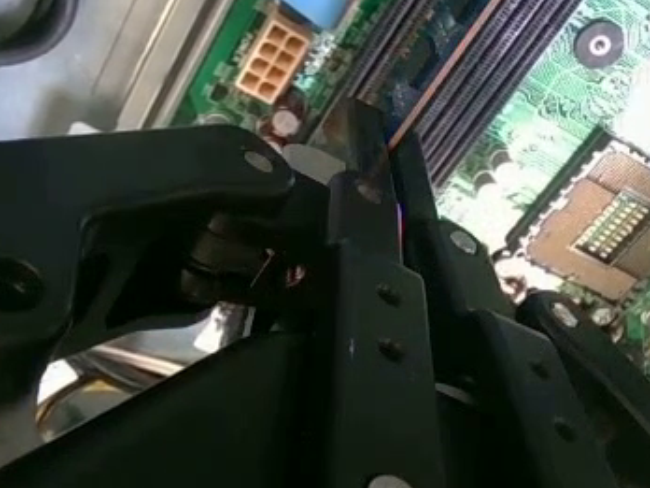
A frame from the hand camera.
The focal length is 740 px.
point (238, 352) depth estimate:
8.5 cm
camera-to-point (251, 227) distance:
10.9 cm
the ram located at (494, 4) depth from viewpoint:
16.0 cm
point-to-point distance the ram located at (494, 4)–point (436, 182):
4.7 cm
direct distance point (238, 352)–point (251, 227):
2.8 cm
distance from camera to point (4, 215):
7.8 cm
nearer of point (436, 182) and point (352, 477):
point (352, 477)
